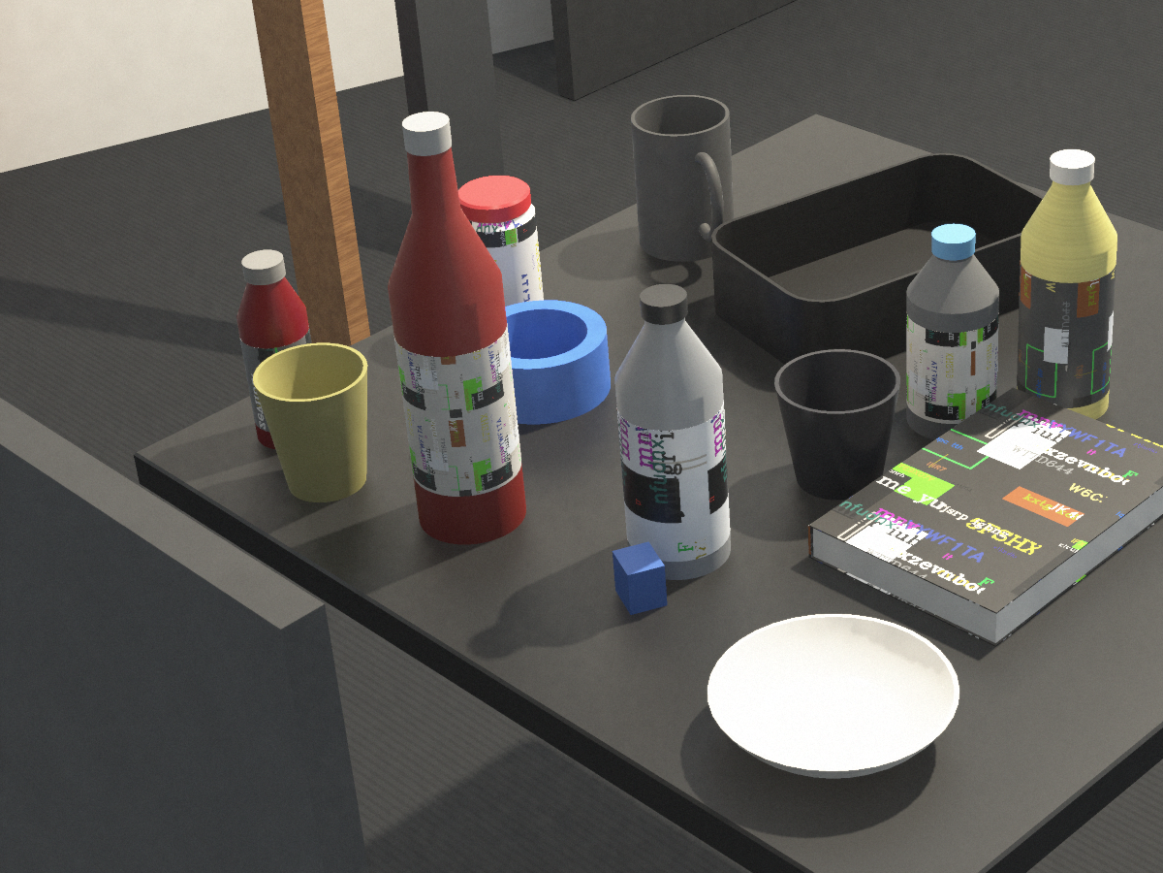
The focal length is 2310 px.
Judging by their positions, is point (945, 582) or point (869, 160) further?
point (869, 160)

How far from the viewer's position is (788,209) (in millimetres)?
1859

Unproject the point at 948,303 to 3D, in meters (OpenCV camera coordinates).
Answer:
(0.255, -0.093, 1.602)

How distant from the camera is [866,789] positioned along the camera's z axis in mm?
1348

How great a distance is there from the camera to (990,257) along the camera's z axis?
1773 mm

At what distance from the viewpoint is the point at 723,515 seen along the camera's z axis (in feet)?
5.028

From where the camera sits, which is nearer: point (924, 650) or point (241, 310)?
point (924, 650)

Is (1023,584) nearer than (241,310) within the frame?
Yes

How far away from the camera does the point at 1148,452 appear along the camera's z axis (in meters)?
1.577

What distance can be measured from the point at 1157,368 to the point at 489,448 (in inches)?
20.55

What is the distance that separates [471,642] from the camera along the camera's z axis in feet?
4.911

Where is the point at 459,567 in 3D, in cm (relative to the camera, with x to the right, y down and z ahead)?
(-8.3, 8.9, 156.9)

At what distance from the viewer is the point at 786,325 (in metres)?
1.744

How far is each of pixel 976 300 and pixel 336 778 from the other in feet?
2.787

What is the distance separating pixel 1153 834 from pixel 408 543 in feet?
3.419

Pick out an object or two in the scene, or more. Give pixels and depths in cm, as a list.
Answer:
- bin (862, 254): 190.1 cm
- block (640, 578): 149.7 cm

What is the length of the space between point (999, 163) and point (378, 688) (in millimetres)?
1521

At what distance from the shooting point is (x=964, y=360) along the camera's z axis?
5.319 feet
